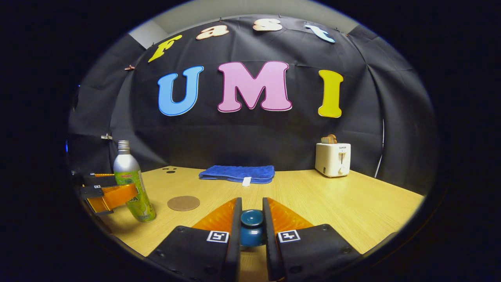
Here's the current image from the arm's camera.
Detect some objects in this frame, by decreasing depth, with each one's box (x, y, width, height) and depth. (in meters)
1. blue letter U: [157, 66, 47, 50]; 0.601 m
2. yellow letter I: [318, 70, 25, 48]; 0.587 m
3. pink letter M: [218, 61, 74, 51]; 0.568 m
4. blue towel: [199, 165, 76, 19]; 0.564 m
5. white toaster: [315, 143, 36, 34]; 0.485 m
6. round brown coaster: [167, 196, 33, 15]; 0.294 m

